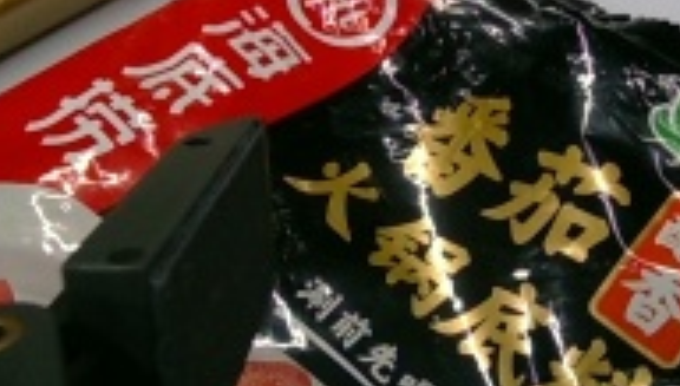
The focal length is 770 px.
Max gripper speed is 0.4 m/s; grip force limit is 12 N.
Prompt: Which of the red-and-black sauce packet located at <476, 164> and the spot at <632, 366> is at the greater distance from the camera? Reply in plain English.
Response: That would be the red-and-black sauce packet located at <476, 164>.

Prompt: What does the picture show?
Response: A close-up of a shiny red and black food packet with white and gold Chinese writing, partly hidden by a black gripper part.

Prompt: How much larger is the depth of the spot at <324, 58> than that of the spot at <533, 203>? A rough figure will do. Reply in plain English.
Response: It's 3 cm farther away.

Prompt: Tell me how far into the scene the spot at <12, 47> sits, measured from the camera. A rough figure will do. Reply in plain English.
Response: The camera is 21 cm from the spot at <12, 47>.

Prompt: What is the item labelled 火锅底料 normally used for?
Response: Making hot pot broth

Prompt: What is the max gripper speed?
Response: The max gripper speed is 0.4 m/s.

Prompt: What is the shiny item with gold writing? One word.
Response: Packet

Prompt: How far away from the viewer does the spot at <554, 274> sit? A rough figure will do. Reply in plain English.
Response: Looks like 14 cm.

